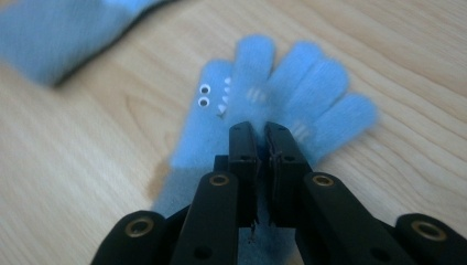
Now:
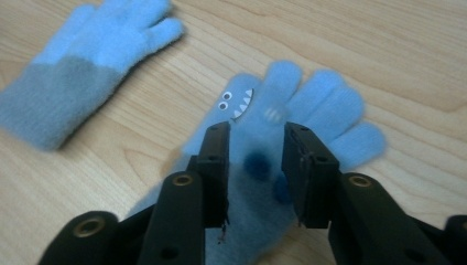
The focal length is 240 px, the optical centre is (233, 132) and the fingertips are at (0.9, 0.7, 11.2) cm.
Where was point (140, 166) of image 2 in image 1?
[142, 116]
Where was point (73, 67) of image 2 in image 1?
[80, 0]
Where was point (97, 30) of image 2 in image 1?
out of view
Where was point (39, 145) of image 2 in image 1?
[32, 75]
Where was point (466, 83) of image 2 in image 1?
out of view
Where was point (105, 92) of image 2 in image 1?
[113, 30]
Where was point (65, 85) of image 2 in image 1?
[69, 14]
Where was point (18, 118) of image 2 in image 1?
[12, 40]
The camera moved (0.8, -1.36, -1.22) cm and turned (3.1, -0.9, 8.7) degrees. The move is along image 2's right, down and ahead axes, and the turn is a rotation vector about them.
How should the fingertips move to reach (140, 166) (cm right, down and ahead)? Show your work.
In image 1: (142, 116)
Lens distortion: small
With the camera's turn undone = (142, 116) rotated by (-3.1, 0.9, -8.7) degrees = (146, 143)
Parallax in y = 143 - 166 = -23 px
Pixels from centre = 143 - 132 = 11 px
Depth = (focal length × move down - pixels from centre × move ahead) / parallax = (240 × (-1.36) - 11 × (-1.22)) / (-23) = (-326.4 - (-13.42)) / (-23) = -312.98 / (-23) = 13.6 cm
Right of the camera = (x - centre x) × depth / focal length = (140 - 233) × 13.6 / 240 = -5.3 cm
Down from the camera = (y - centre y) × depth / focal length = (166 - 132) × 13.6 / 240 = 1.9 cm
From the fingertips = (right, down, depth) - fingertips = (-5.3, 1.9, 13.6) - (0.9, 0.7, 11.2) = (-6.2, 1.2, 2.4) cm
Is that point where the fingertips would close? no
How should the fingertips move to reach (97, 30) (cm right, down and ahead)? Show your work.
In image 1: out of view, so can't triangulate
Depth ≈ 16.3 cm
Right of the camera = (x - centre x) × depth / focal length = (97 - 233) × 16.3 / 240 = -9.2 cm
Down from the camera = (y - centre y) × depth / focal length = (30 - 132) × 16.3 / 240 = -6.9 cm
From the fingertips = (right, down, depth) - fingertips = (-9.2, -6.9, 16.3) - (0.9, 0.7, 11.2) = (-10.1, -7.6, 5.1) cm
Is that point where the fingertips would close? no
